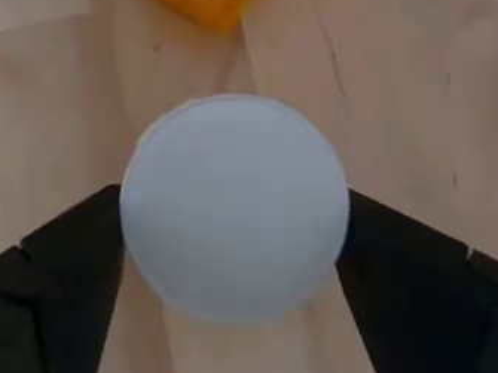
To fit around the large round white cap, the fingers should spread 4.4 centimeters.
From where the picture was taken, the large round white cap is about 9.3 centimeters away.
